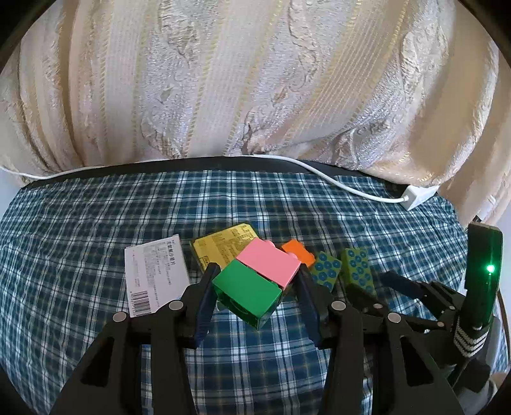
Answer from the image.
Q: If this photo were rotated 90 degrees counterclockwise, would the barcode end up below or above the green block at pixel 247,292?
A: Below.
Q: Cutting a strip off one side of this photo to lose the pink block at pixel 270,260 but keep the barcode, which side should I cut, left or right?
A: Right.
